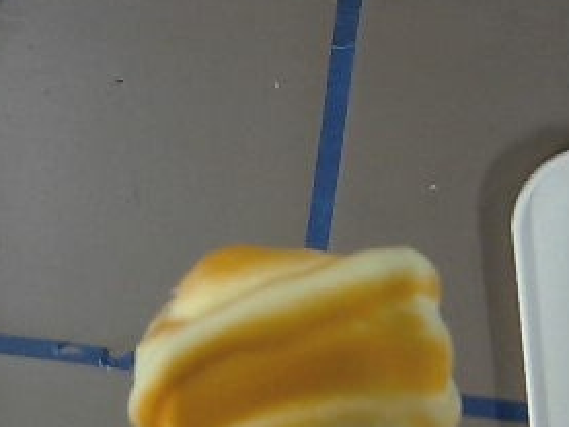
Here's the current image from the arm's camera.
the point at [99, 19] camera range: 0.400 meters
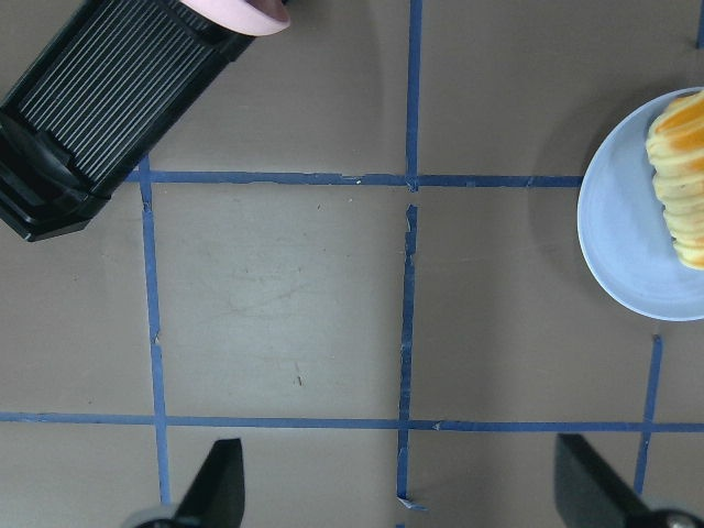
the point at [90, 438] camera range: 0.518 meters
